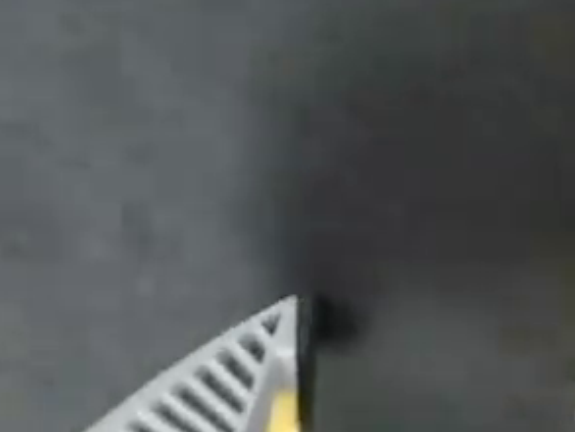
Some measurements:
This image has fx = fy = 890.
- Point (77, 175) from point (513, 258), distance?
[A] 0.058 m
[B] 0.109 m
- [A]
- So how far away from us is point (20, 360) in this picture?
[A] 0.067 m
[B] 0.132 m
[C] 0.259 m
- [B]
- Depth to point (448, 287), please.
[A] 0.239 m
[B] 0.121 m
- [B]
